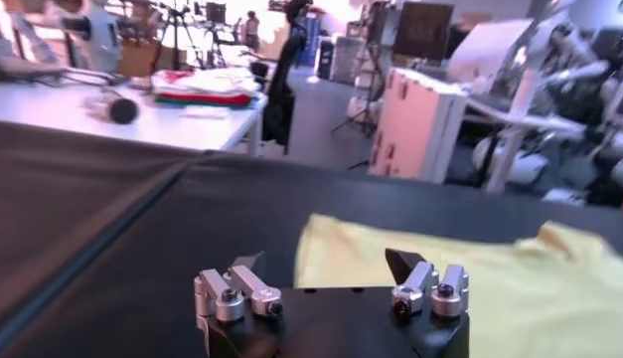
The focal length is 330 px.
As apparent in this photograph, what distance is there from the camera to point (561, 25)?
234.1 centimetres

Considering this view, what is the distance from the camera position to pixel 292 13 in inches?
67.72

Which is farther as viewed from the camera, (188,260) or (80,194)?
(80,194)

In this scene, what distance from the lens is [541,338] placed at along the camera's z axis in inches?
13.49

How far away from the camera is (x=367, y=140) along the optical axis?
3339 mm

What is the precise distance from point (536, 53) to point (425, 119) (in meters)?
1.930

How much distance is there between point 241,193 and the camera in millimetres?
537

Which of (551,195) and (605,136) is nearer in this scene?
(605,136)

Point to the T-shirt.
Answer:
(473, 295)

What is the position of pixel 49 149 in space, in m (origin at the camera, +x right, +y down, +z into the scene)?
(-0.474, -0.053, 0.589)

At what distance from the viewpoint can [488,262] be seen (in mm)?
451

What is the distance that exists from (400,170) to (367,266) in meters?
1.172

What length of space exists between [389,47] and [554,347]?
3010 mm

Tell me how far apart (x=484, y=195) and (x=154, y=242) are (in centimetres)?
59.1

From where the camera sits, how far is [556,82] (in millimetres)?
2363

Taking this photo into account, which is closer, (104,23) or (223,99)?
(223,99)

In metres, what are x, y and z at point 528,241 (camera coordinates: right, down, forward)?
(0.347, 0.099, 0.515)

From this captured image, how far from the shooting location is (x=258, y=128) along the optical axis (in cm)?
119.8
